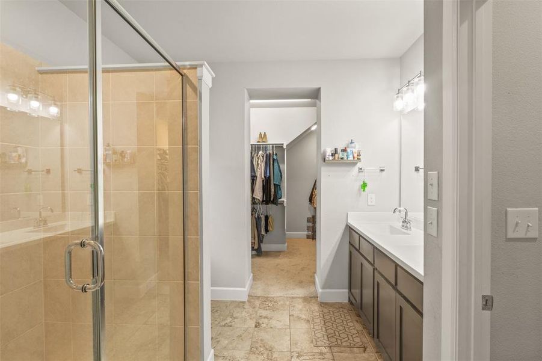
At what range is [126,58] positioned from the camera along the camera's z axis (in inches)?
47.1

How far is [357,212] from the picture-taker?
9.52 feet

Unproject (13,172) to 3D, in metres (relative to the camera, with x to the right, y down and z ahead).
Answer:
(-0.84, -0.03, 0.86)

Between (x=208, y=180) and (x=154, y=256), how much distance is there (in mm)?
562

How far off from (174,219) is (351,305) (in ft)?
7.07

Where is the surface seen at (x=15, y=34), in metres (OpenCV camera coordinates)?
(-0.80, -0.46, 0.83)

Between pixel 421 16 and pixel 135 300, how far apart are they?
283 cm

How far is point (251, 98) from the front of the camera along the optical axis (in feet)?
11.0

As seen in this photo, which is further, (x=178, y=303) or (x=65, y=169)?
(x=178, y=303)

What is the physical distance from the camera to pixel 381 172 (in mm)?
2918

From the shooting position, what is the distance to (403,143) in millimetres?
2828

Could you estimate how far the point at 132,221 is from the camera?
51.1 inches

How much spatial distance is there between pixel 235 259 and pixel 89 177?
212 centimetres

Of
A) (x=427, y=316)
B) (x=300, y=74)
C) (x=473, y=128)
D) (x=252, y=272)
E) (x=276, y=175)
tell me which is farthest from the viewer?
(x=276, y=175)

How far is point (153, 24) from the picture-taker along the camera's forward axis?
230 centimetres

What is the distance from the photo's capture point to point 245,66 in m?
2.96

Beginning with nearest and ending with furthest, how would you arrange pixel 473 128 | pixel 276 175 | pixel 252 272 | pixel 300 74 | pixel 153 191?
pixel 473 128 < pixel 153 191 < pixel 300 74 < pixel 252 272 < pixel 276 175

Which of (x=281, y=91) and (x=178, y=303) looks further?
(x=281, y=91)

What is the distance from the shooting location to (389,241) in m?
2.08

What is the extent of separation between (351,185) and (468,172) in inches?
80.9

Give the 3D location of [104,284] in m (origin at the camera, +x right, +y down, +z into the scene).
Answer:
(-0.69, 0.43, 1.10)

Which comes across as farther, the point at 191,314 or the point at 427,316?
the point at 191,314

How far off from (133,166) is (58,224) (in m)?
0.39
